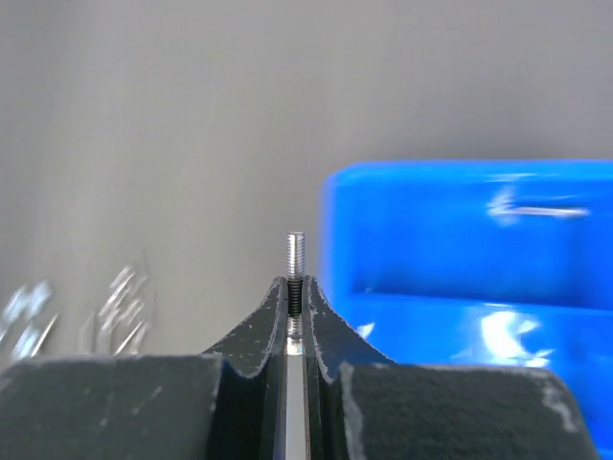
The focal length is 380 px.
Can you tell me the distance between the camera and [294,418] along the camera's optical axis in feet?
0.325

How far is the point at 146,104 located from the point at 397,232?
30.4cm

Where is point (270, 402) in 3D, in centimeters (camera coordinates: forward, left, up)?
(4.6, 0.4, -2.1)

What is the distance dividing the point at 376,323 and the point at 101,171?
33.8 cm

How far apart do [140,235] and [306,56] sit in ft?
0.823

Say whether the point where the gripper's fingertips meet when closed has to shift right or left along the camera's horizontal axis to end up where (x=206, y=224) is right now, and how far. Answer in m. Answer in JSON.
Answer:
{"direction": "left", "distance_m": 0.097}

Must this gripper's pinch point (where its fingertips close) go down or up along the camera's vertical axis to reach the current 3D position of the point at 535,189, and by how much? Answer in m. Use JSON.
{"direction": "up", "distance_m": 0.051}

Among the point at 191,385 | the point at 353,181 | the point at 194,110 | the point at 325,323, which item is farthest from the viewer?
the point at 194,110

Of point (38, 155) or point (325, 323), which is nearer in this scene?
point (325, 323)

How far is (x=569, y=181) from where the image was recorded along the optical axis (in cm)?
23.4

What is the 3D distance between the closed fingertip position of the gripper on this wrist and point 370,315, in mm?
192

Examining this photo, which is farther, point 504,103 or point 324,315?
point 504,103

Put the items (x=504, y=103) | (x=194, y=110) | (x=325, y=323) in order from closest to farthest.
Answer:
(x=325, y=323) < (x=504, y=103) < (x=194, y=110)

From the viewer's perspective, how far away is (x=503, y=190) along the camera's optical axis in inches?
10.51

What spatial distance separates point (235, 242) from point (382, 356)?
0.305 metres

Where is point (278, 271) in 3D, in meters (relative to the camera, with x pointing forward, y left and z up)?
(0.353, 0.026, -0.036)

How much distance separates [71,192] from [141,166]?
9.4cm

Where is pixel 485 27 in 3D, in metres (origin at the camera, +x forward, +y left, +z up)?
(0.335, -0.161, 0.186)

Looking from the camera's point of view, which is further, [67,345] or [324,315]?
[67,345]

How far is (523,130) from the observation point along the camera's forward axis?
317mm

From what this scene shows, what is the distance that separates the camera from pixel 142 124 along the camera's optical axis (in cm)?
41.0

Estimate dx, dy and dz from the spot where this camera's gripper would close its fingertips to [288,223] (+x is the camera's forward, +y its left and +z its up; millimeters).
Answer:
(207, 13, 29)

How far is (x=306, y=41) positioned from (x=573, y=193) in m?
0.274

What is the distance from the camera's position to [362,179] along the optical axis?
260 millimetres

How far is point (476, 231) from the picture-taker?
1.027ft

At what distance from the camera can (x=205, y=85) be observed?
397 millimetres

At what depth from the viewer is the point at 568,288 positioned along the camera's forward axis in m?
0.291
